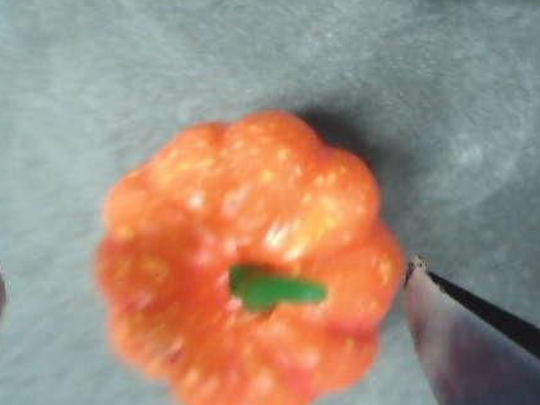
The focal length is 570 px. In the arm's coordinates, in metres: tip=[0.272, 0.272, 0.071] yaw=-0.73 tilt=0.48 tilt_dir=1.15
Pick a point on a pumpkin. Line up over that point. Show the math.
Pumpkin: at (250, 262)
Going straight down, the gripper lands at: (211, 274)
Gap right in the picture ≈ 0.010 m
Gap up in the picture ≈ 0.004 m
Picture right, in the arm's axes = (cos(yaw), sin(yaw)) = (cos(-0.73), sin(-0.73)) = (0.745, -0.667)
Picture up, in the arm's axes = (-sin(yaw), cos(yaw)) = (0.667, 0.745)
Move = gap right × picture right + gap up × picture up = 0.010 × (0.745, -0.667) + 0.004 × (0.667, 0.745) = (0.010, -0.004) m
Target = tip + move = (0.272, 0.272) + (0.010, -0.004) = (0.282, 0.268) m
Length of the move = √(0.010² + (-0.004)²) = 0.011 m
Lined up to begin with (within 0.02 m)? 0.011 < 0.02, so yes
